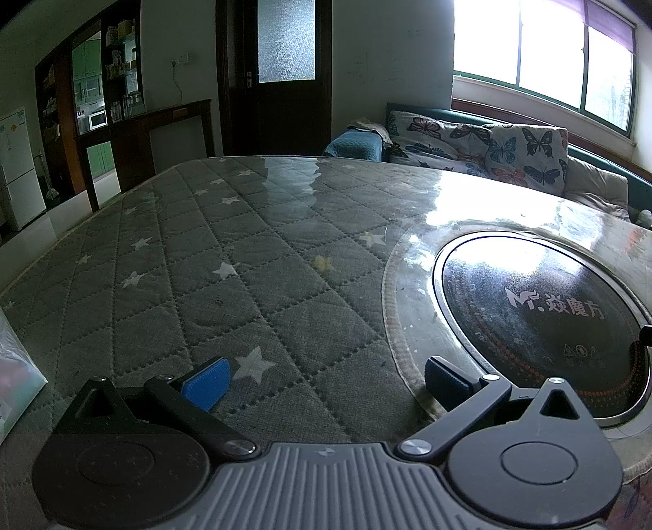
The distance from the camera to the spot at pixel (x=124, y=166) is 2.265 metres.
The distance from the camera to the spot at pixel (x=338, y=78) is 1.615 metres.
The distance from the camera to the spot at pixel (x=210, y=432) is 0.064 metres.
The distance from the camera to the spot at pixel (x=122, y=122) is 1.349 metres.
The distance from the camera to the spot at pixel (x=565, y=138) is 1.248 metres.
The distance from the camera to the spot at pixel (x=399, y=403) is 0.143 metres.
